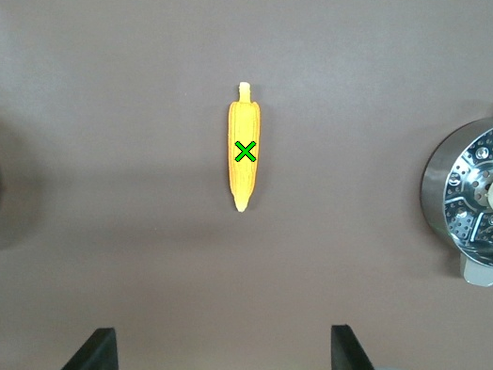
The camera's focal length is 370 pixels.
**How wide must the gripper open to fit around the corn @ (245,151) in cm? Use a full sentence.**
Width-wise, the corn @ (245,151) comes in at 5.0cm.

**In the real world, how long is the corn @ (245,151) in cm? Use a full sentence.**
The estimated length of the corn @ (245,151) is 21.1cm.

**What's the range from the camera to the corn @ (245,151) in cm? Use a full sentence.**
In this image, the depth of the corn @ (245,151) is roughly 57.6cm.

